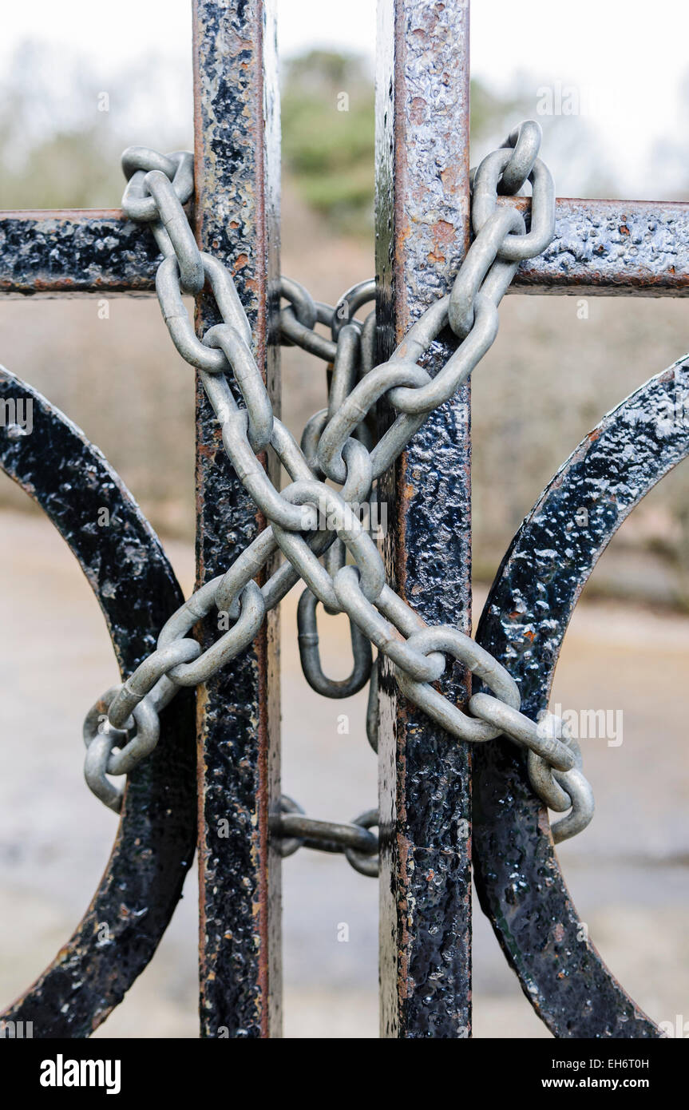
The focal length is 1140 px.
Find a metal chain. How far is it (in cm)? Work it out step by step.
Pixel: (334, 509)
Edge pixels: (329, 848), (489, 154)
Apparent size = sqrt((489 - 329)^2 + (848 - 154)^2) = 712 px
Actual size ≈ 32.0 cm
Depth = focal length * actual size / apparent size = 1140 * 32.0 / 712 = 51.2 cm
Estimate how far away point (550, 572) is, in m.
0.567
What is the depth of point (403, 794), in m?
0.554
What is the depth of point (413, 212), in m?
0.544
